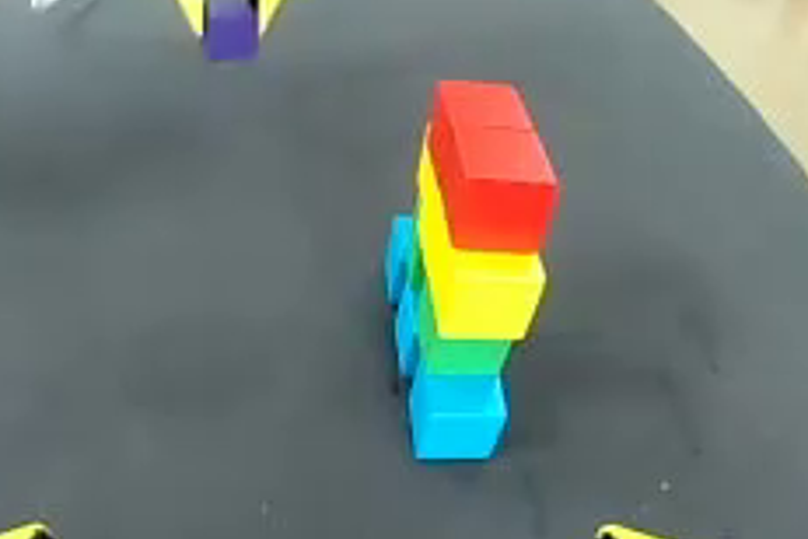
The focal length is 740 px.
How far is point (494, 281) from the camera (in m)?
0.237
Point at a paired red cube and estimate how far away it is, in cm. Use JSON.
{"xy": [487, 155], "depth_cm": 23.3}
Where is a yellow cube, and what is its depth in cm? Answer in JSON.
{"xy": [480, 288], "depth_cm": 23.8}
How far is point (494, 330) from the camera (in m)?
0.248
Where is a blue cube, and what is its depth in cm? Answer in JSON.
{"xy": [456, 411], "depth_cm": 26.9}
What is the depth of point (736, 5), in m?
3.087
